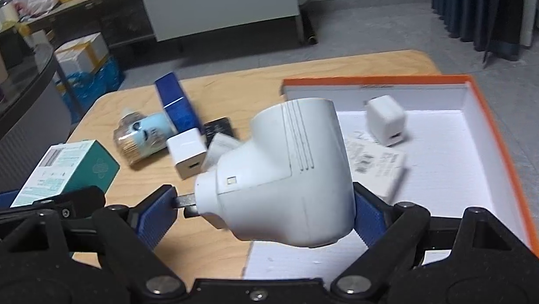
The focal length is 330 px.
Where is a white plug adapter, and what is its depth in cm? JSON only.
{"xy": [291, 177], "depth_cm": 10.6}
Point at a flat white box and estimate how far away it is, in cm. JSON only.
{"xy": [375, 164], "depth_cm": 28.0}
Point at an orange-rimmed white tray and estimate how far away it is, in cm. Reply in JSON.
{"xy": [489, 119], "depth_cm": 26.7}
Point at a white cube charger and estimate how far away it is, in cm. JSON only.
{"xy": [188, 153], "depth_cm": 35.0}
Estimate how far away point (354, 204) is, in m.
0.112
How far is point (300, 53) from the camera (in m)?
1.366
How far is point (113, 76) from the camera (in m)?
1.410
